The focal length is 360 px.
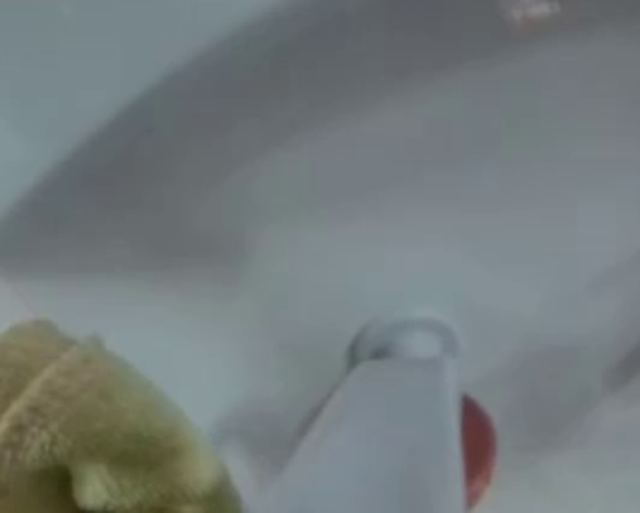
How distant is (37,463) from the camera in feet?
0.183

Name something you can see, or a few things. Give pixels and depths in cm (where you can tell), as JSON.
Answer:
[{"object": "yellow cloth", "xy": [66, 434], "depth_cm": 6.0}, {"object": "white tap", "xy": [386, 453]}]

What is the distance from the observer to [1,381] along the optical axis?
64 millimetres

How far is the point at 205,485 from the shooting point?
0.232ft

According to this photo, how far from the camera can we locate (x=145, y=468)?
0.215 feet

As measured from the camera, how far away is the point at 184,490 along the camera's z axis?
2.65 inches

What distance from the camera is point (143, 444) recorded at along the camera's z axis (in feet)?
0.221

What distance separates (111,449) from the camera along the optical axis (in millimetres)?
64
